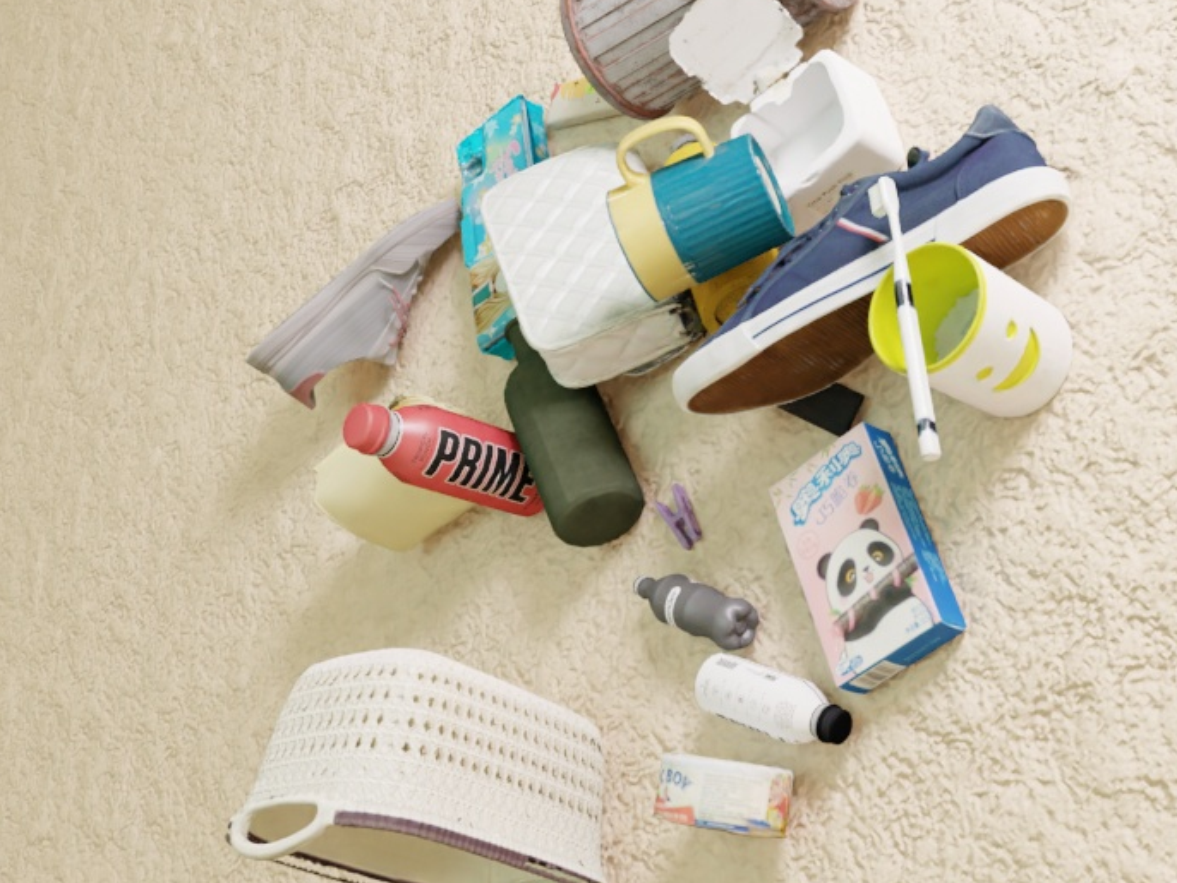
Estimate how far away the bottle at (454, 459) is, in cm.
119.7
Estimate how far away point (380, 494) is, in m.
1.242
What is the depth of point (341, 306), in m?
1.373
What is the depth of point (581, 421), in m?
1.173
